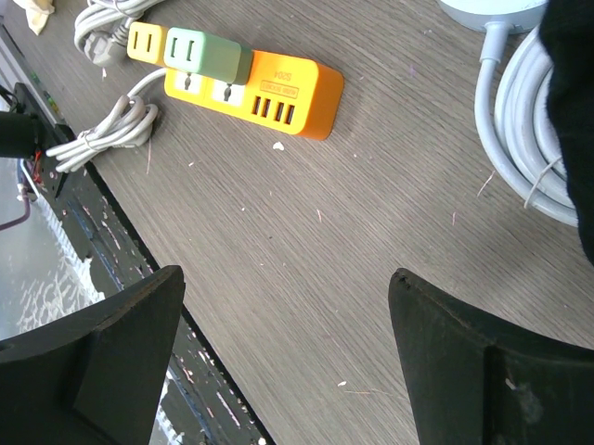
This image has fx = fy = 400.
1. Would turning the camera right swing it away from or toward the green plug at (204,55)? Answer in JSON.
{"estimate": "away from"}
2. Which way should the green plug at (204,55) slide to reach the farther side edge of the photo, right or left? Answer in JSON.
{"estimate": "right"}
